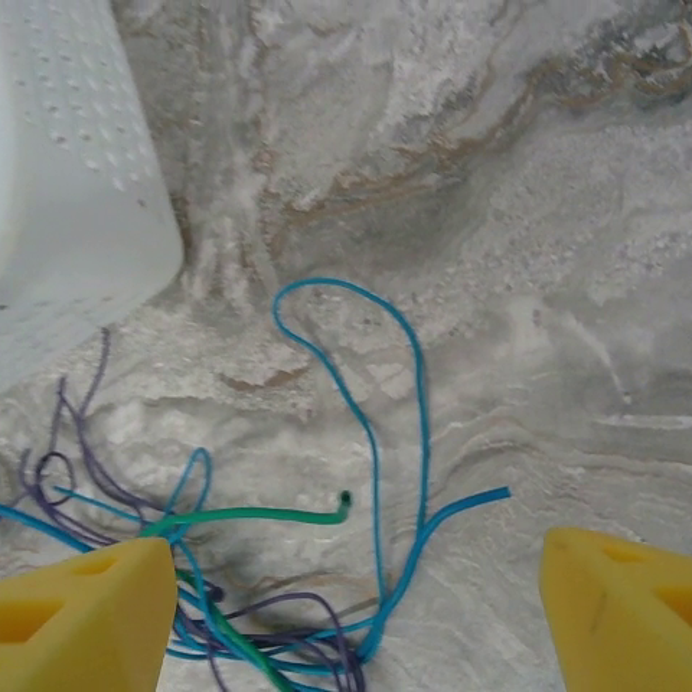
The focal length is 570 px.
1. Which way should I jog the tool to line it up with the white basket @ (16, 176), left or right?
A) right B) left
B
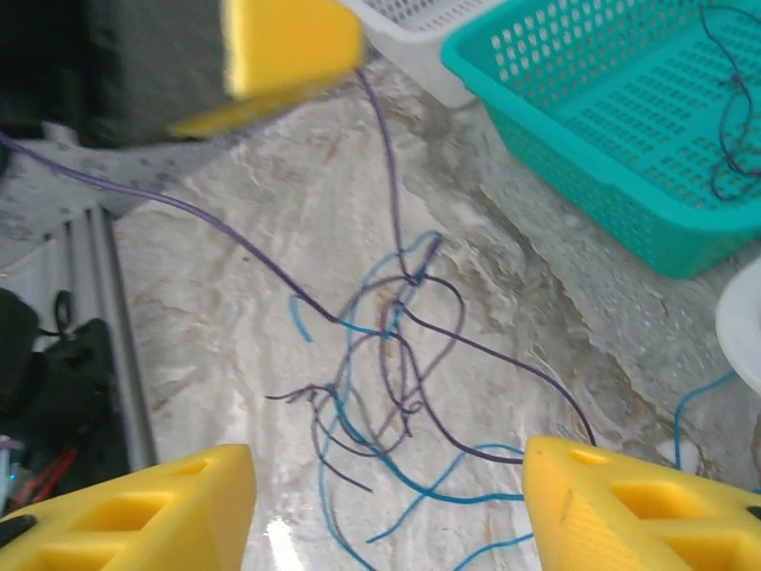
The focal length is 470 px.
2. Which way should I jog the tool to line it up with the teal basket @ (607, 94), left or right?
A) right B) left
A
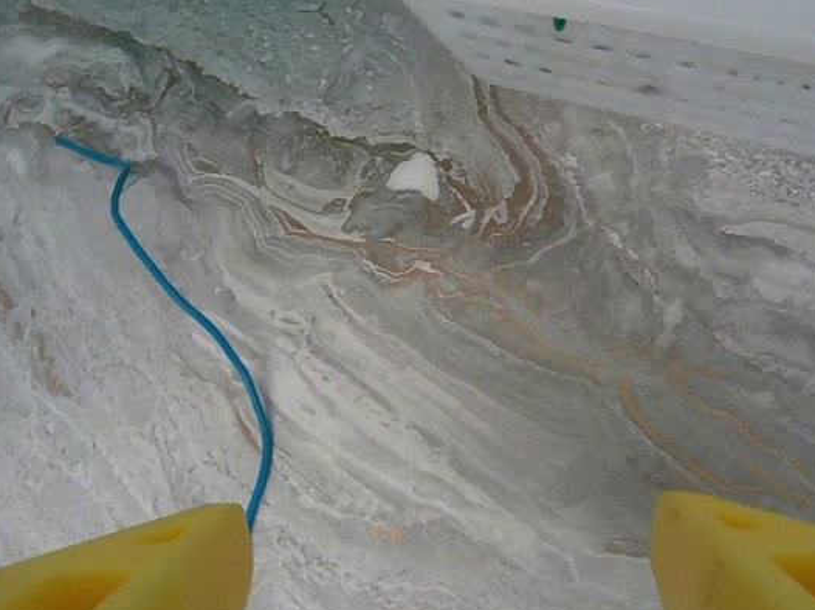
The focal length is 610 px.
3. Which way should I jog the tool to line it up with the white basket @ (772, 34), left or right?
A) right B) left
A
